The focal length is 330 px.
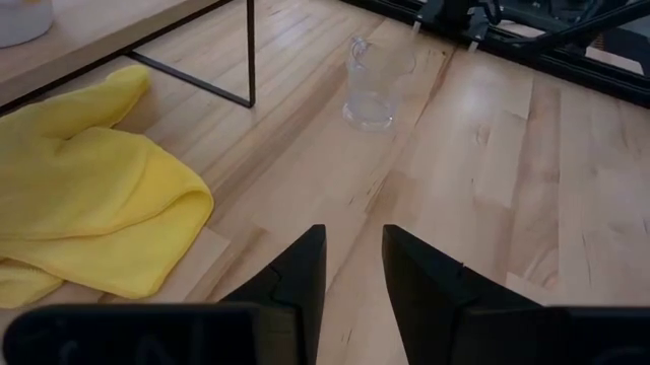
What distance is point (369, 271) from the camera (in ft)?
0.93

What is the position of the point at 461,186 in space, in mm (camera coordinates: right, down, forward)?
(150, 0, 367)

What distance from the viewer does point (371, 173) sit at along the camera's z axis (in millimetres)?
358

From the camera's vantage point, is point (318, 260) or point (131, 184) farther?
point (131, 184)

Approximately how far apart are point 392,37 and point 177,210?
1.560ft

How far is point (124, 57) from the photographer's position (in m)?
0.42

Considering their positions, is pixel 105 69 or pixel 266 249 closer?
pixel 266 249

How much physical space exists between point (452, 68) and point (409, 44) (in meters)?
0.09

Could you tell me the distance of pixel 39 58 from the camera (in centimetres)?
18.1

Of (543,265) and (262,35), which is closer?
(543,265)

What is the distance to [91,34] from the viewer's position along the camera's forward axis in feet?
0.66

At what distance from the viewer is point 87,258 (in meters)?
0.24

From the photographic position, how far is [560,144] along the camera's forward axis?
443 mm

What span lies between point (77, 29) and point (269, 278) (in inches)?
8.97

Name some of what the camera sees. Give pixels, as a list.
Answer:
- clear cup (368, 86)

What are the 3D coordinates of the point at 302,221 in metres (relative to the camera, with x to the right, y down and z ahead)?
(-0.023, 0.033, 0.306)

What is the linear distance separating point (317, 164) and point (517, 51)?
1.498ft

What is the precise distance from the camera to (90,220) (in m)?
0.26
